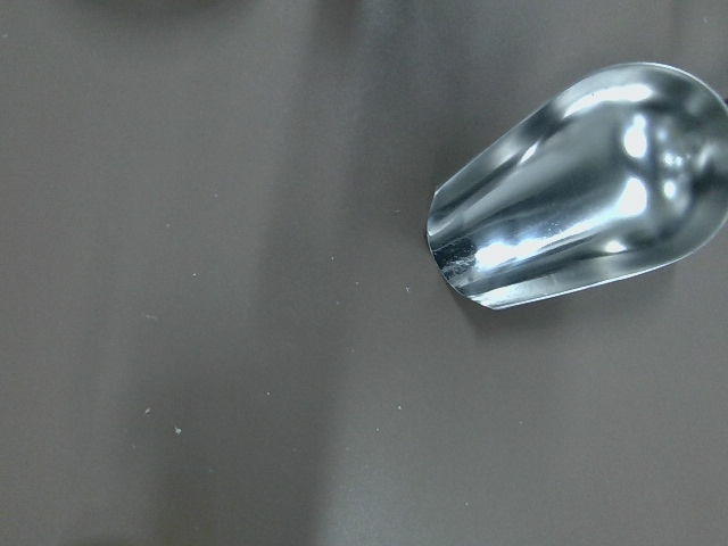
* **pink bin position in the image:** no pink bin visible
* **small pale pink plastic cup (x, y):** not in frame
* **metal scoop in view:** yes
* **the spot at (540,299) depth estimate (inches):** 11.2
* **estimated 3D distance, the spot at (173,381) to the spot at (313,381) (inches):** 3.0
